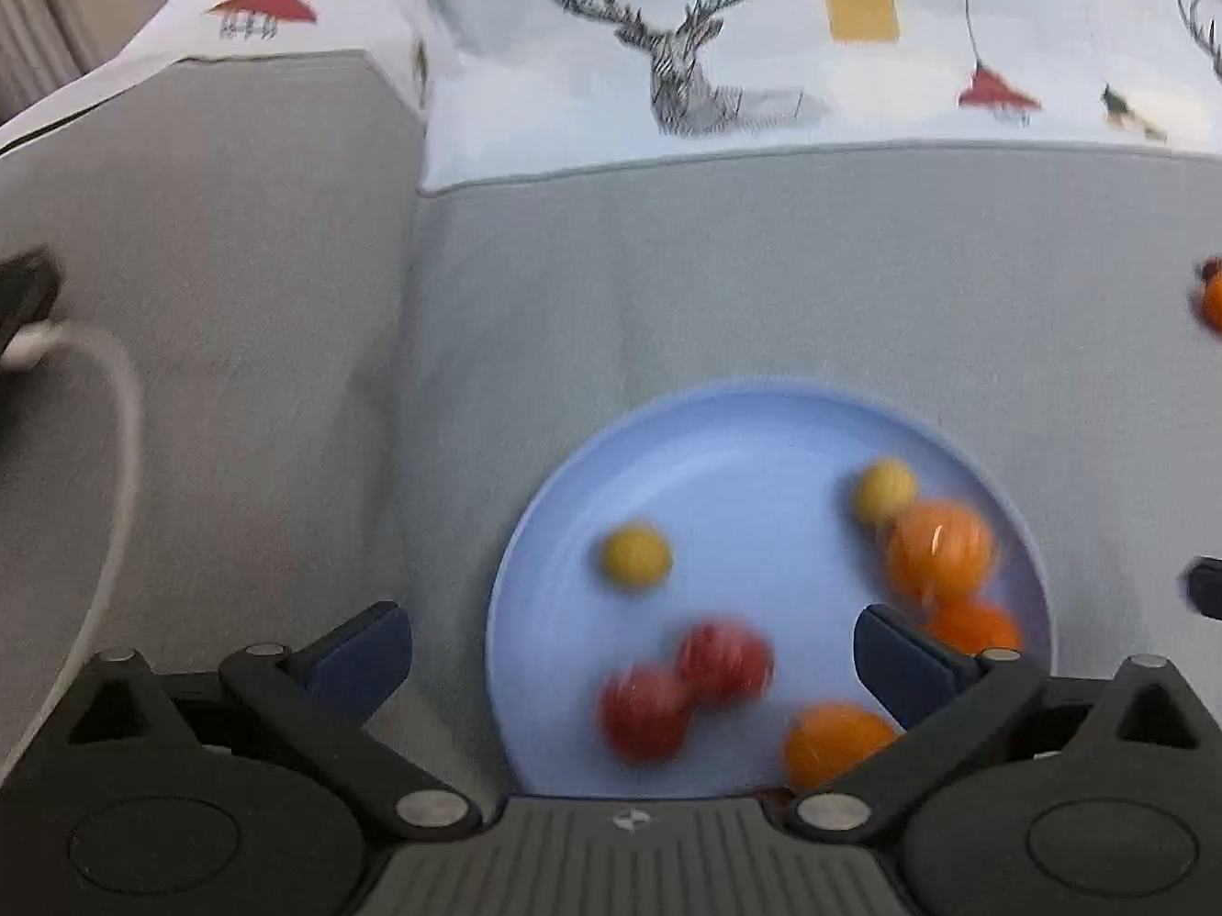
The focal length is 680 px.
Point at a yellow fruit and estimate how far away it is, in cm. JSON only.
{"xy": [637, 557], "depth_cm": 24.3}
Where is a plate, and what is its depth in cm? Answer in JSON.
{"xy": [750, 419], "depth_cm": 27.4}
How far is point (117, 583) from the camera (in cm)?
12.3
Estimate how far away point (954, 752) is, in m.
0.068
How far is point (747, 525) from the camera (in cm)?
25.8
